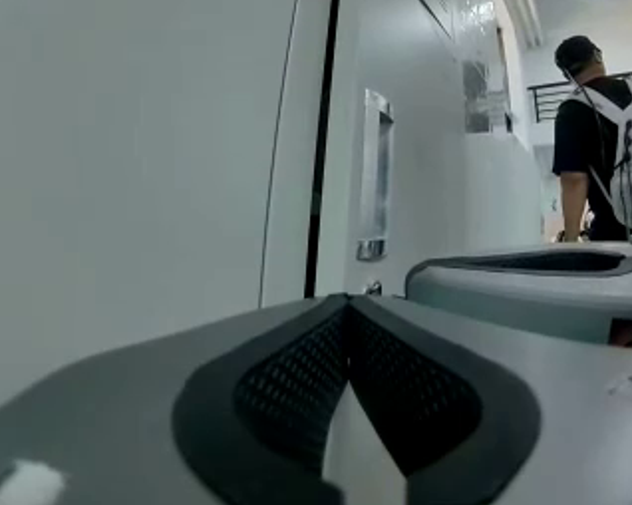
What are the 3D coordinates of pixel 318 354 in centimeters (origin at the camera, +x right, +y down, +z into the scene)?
(0.1, 3.2, 9.6)

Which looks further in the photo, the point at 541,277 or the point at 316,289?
the point at 316,289

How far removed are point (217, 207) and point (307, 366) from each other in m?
0.083

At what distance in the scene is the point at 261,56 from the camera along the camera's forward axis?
136 millimetres

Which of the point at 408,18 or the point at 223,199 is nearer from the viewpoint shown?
the point at 223,199

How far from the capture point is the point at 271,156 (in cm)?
15.4

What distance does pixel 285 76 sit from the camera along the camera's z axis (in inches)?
5.91

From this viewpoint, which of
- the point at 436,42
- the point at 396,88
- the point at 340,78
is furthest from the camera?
the point at 436,42

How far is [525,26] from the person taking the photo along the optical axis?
11.565ft

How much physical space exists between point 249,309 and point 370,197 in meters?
0.116

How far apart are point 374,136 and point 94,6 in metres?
0.192

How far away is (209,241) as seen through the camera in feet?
0.454

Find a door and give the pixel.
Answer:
(50, 46)

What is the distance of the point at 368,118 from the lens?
0.672ft

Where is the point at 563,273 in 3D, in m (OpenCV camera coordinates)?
(0.082, 0.013, 0.086)

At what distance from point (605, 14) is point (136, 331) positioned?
6.573 metres

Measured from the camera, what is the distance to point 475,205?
0.402 meters

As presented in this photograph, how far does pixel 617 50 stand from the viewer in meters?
2.686
